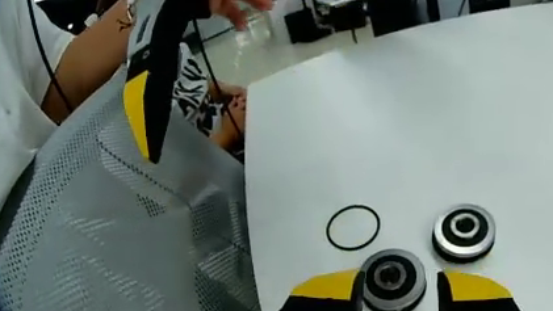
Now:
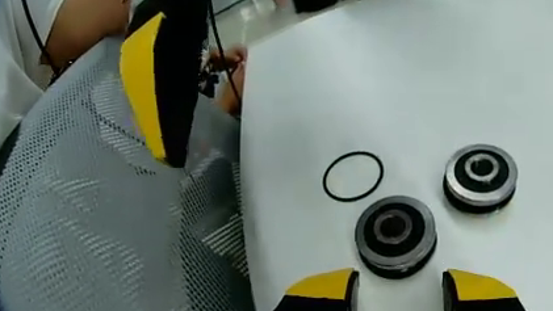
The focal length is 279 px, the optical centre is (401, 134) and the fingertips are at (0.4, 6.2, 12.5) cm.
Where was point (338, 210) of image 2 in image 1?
[341, 258]
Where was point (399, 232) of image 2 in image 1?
[395, 280]
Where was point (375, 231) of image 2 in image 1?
[374, 279]
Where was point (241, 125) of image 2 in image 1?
[245, 169]
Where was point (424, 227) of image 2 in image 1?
[416, 276]
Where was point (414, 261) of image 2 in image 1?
[407, 303]
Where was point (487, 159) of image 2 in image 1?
[470, 218]
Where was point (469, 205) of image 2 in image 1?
[454, 257]
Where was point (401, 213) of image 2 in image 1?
[396, 264]
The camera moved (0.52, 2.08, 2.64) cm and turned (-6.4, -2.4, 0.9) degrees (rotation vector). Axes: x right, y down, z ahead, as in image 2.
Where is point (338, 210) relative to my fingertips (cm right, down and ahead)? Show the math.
Match in image 1: (341, 258)
Lens distortion: too large to triangulate
Depth: about 17.0 cm
Right of the camera: about -4.1 cm
Down from the camera: about 4.9 cm
From the fingertips = (right, down, depth) - fingertips = (-4.1, 4.9, 17.0) - (0.4, 6.2, 12.5) = (-4.5, -1.3, 4.5) cm
Between the fingers? no
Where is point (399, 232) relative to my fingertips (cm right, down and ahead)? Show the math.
Match in image 1: (395, 280)
Lens distortion: too large to triangulate
Depth: about 13.2 cm
Right of the camera: about -0.1 cm
Down from the camera: about 4.9 cm
From the fingertips = (right, down, depth) - fingertips = (-0.1, 4.9, 13.2) - (0.4, 6.2, 12.5) = (-0.5, -1.3, 0.7) cm
Between the fingers? maybe
